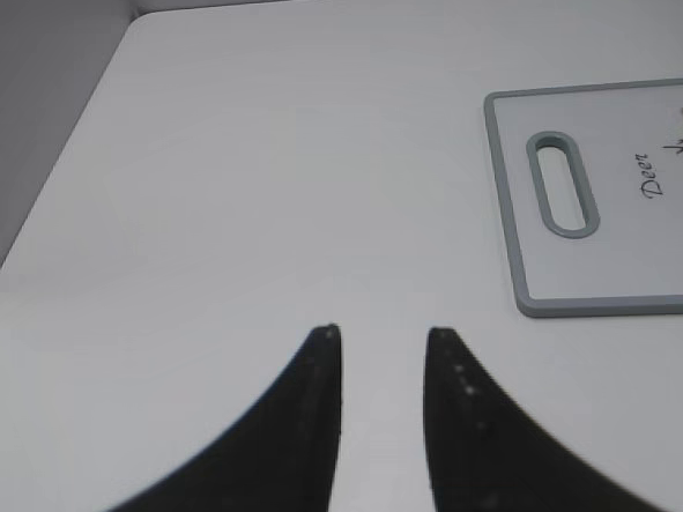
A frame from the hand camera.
Which direction and how far sideways to align the fingertips with the cutting board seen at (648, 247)? Roughly is fine. Use a full sentence.
Seen from the wrist camera, the cutting board is offset from the fingertips by 0.19 metres right.

What's the depth of the cutting board in this frame? Roughly is fine. Use a full sentence.
From where the picture was taken, the cutting board is about 0.39 metres away.

